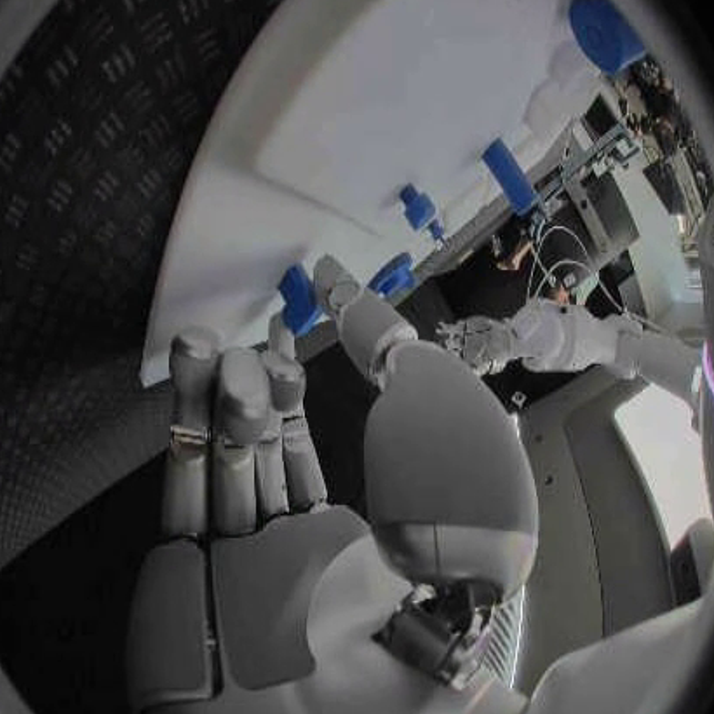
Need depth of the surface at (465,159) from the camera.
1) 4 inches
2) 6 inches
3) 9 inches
1) 4 inches
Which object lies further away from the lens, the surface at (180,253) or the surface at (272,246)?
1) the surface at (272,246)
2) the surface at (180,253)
1) the surface at (272,246)
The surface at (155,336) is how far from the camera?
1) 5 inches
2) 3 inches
2) 3 inches
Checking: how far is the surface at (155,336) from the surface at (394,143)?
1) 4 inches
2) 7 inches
1) 4 inches
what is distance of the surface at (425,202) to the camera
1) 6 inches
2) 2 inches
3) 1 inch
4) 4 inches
4) 4 inches
